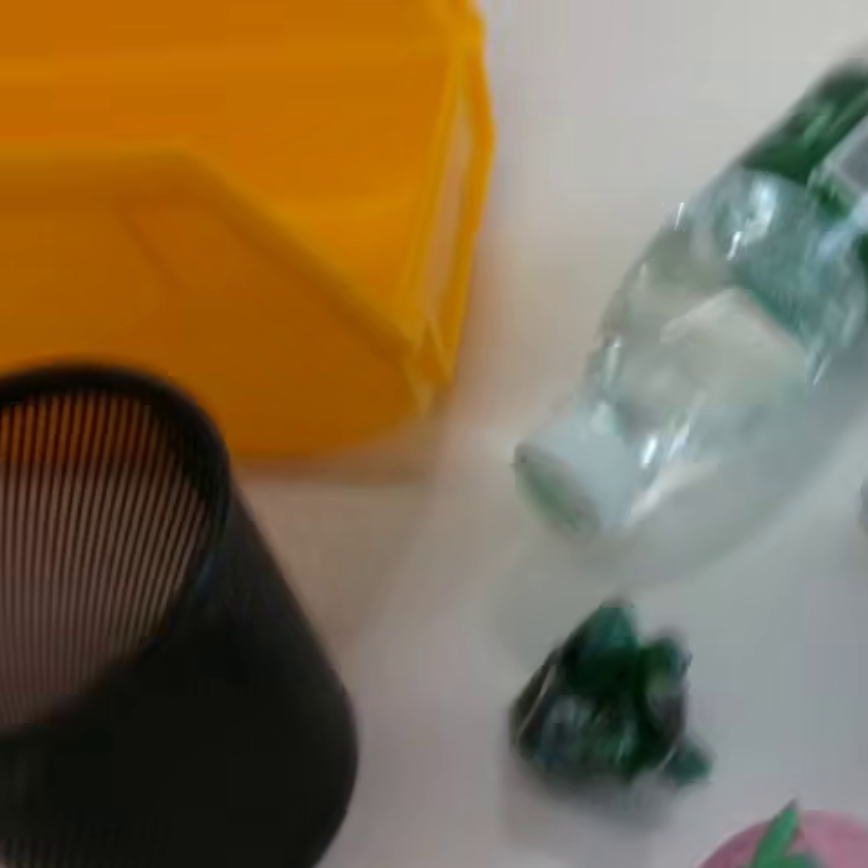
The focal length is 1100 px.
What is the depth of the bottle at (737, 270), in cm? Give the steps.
Actual span: about 5.9 cm
Edge pixels: (673, 216), (837, 355)
Span in pixels = sqrt((837 - 673)^2 + (355 - 216)^2) = 215 px
Depth = focal length * actual span / span in pixels = 1100 * 5.9 / 215 = 30.2 cm
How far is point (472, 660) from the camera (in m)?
0.286
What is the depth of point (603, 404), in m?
0.277
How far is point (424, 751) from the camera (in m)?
0.273
